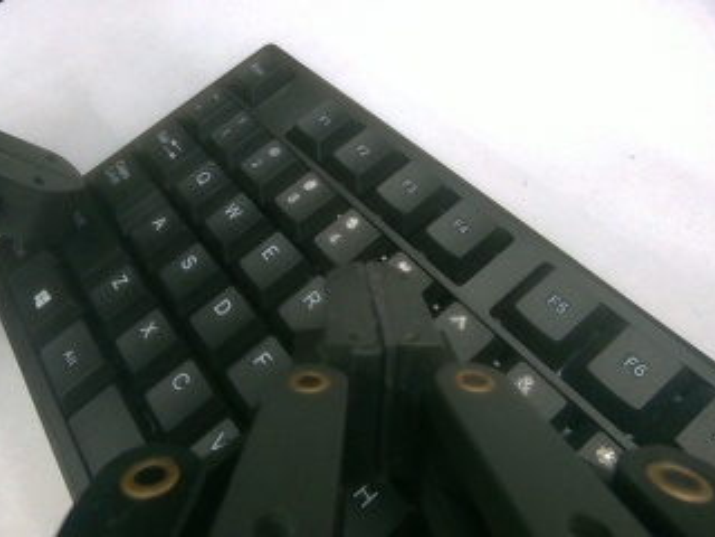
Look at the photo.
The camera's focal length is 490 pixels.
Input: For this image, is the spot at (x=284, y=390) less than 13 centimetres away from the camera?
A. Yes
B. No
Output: A
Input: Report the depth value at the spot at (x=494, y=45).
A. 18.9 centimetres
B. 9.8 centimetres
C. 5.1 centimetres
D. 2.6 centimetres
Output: A
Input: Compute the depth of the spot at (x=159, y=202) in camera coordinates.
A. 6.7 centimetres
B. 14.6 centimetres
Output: B
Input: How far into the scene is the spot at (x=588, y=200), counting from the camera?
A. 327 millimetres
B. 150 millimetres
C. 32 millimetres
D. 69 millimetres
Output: B
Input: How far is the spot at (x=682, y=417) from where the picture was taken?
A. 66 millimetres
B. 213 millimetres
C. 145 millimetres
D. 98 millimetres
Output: D
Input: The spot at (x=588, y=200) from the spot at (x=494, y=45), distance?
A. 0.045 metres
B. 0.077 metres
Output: B
